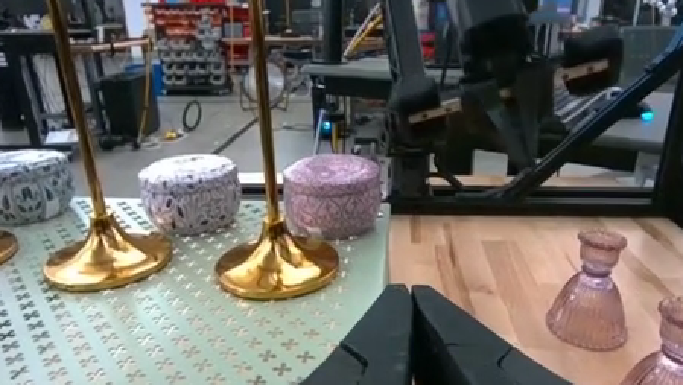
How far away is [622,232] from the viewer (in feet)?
2.055

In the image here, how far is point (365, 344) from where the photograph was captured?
7.4 cm

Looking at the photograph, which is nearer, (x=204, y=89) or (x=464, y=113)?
(x=464, y=113)

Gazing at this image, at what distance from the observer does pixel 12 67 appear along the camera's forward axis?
11.686 ft

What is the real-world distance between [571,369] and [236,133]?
13.359 feet

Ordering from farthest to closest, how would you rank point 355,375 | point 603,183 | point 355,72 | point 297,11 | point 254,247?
1. point 297,11
2. point 355,72
3. point 603,183
4. point 254,247
5. point 355,375

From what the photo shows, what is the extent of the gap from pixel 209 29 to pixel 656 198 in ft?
15.877

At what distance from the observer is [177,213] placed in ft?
0.989

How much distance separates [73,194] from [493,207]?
515 millimetres

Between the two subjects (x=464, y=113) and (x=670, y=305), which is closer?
(x=670, y=305)

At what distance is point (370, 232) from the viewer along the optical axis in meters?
0.311

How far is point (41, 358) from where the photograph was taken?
204 mm

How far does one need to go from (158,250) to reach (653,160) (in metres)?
0.714

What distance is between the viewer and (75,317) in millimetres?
233

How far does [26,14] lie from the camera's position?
3472 millimetres

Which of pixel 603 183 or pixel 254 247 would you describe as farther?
pixel 603 183

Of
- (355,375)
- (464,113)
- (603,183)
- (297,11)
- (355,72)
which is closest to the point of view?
(355,375)

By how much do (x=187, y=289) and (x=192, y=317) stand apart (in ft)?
0.085

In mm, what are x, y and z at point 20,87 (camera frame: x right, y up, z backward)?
(-2270, 739, -3618)

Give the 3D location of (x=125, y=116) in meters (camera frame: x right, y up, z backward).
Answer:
(-1.684, 0.590, -3.958)

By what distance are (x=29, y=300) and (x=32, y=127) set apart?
13.456 ft

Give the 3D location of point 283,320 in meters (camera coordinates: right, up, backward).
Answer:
(-0.026, -0.059, -0.224)

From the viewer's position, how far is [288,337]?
0.213 metres
